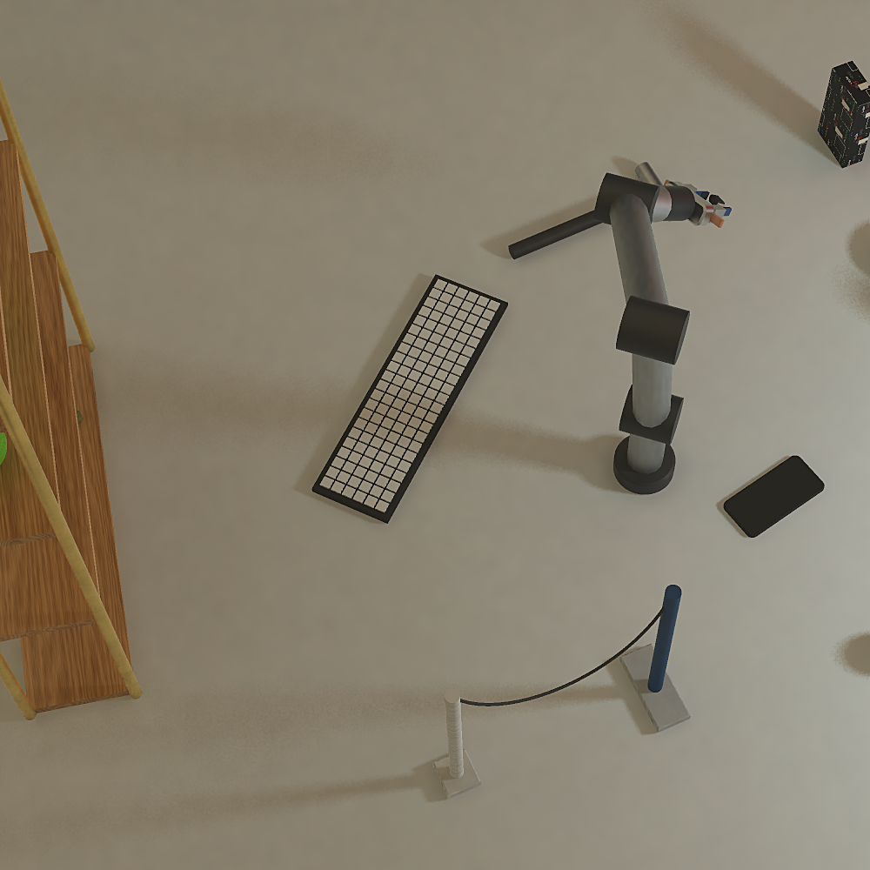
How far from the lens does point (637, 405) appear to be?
270.6cm

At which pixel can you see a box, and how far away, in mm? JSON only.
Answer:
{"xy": [846, 114], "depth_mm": 3128}

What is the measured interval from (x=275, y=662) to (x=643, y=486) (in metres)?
0.61

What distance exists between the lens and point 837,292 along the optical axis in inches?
122.07

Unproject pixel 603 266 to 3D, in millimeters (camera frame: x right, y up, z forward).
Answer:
(276, 276, 3138)

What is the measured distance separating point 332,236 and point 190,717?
2.824 ft

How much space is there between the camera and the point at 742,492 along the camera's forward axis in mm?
2923

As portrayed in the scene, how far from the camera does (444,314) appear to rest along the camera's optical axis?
10.111 ft

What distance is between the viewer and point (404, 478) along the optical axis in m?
2.94

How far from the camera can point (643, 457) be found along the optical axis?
2867 mm

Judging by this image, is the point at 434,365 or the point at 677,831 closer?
the point at 677,831

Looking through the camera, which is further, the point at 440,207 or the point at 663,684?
the point at 440,207

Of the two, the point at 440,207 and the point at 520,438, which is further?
the point at 440,207

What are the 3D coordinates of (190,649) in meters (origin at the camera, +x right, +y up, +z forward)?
(-0.362, -0.317, 2.833)

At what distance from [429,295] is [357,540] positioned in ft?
1.46

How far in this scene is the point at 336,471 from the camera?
2.95 metres

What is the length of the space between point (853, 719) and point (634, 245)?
760mm

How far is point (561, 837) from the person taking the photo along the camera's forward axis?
2.68 meters
